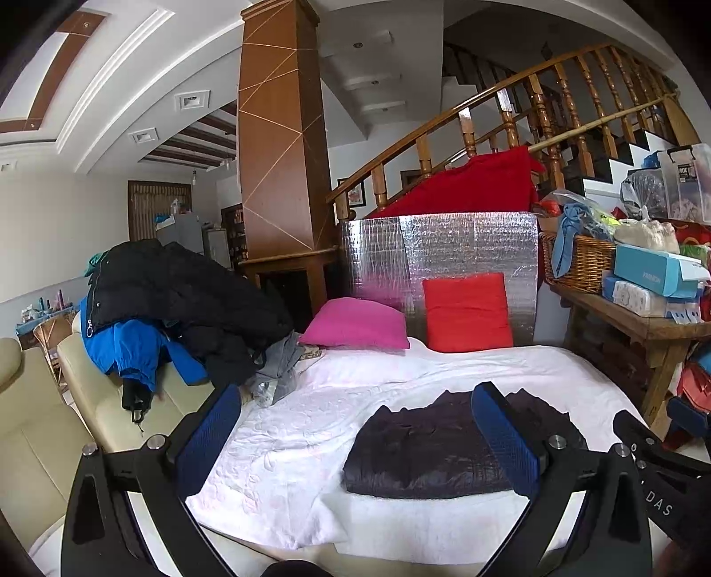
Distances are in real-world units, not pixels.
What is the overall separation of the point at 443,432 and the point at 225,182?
584.3cm

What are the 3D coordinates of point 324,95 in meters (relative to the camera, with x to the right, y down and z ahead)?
(-0.374, -2.583, 2.609)

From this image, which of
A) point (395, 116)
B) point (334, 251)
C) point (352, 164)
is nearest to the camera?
point (334, 251)

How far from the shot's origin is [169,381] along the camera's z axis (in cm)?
63.4

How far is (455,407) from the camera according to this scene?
2.190 ft

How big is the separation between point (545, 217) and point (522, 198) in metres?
0.229

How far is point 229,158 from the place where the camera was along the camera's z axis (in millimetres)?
4169

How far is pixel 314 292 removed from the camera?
4.161ft

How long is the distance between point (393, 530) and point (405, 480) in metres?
0.107

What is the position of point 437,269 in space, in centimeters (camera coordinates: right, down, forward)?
(40.8, -17.7, 130.0)

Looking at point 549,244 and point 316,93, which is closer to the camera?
point 549,244

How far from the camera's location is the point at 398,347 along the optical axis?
93.9 cm

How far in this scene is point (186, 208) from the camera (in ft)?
13.525

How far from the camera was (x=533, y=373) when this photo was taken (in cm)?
77.0

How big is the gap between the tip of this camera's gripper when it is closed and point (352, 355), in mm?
879

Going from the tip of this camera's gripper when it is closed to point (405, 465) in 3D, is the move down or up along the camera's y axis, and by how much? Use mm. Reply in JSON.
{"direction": "down", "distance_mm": 266}

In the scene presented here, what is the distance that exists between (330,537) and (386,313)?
839mm

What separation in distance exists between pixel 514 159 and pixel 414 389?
1.180m

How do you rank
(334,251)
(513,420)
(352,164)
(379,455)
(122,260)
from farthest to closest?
(352,164), (334,251), (122,260), (379,455), (513,420)

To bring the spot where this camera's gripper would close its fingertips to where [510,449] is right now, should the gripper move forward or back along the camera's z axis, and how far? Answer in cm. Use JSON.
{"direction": "back", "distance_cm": 5.9}

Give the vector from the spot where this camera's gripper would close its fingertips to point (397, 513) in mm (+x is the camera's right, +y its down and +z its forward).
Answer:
(82, 356, 268)

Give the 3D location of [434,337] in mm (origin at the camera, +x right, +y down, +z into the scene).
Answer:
(347, 138, 1145)

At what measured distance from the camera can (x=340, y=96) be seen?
2.752 m

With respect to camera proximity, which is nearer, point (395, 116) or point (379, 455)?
point (379, 455)

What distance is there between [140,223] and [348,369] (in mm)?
4261

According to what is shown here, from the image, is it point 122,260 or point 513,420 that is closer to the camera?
point 513,420

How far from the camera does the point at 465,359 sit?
975mm
